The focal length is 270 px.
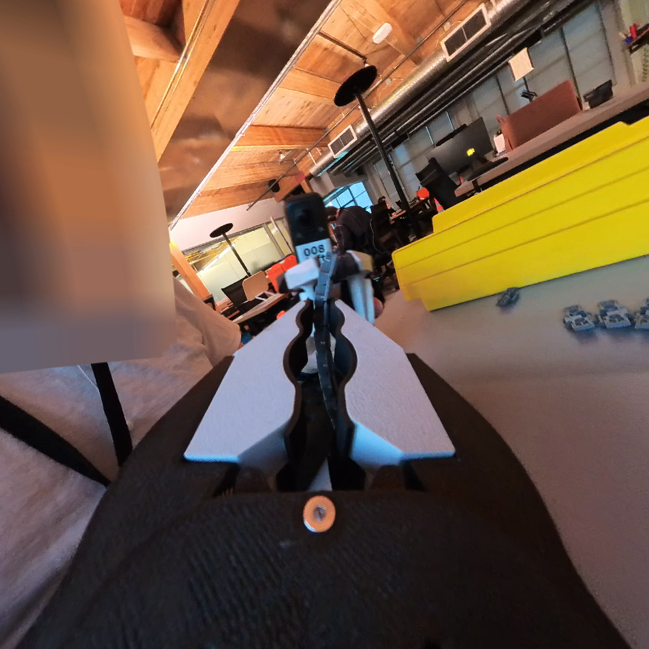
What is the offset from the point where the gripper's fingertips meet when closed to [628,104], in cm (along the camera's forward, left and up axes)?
(79.7, -106.1, 75.4)

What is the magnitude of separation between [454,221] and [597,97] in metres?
1.90

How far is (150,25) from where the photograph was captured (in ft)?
8.40

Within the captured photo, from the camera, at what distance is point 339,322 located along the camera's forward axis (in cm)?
11.5

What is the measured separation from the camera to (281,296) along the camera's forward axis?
2454mm

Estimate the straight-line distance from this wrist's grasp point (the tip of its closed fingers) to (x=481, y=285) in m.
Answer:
0.27

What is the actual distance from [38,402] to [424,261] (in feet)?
1.34

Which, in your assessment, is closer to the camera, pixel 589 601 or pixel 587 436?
pixel 589 601

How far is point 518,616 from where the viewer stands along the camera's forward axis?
0.04 meters

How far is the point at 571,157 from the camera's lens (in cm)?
37.4

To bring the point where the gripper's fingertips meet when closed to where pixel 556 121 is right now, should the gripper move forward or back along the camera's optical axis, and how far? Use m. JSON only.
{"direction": "forward", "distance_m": 1.746}

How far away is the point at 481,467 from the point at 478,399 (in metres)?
0.16

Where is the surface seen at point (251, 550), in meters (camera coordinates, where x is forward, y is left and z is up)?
(0.046, 0.012, -0.038)

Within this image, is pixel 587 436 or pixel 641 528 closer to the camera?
pixel 641 528

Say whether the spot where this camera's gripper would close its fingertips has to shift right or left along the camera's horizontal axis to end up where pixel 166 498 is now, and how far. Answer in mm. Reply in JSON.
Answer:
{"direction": "left", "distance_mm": 31}

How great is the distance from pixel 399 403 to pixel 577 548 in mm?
108

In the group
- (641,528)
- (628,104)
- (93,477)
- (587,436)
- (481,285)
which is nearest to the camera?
(641,528)

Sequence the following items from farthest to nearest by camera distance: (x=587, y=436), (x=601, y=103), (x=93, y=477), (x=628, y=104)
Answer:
(x=601, y=103) > (x=628, y=104) > (x=93, y=477) > (x=587, y=436)

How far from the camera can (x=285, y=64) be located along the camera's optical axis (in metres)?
2.88

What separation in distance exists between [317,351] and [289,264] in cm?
314.1

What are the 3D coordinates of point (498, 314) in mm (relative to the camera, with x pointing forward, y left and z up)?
(292, -187, 11)

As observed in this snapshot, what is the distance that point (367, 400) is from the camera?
0.255ft

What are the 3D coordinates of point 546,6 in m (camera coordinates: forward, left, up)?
(4.485, -3.655, 5.230)

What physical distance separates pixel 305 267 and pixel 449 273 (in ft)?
0.77

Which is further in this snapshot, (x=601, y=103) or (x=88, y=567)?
(x=601, y=103)

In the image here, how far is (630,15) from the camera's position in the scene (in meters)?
4.40

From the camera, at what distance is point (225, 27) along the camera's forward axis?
2438mm
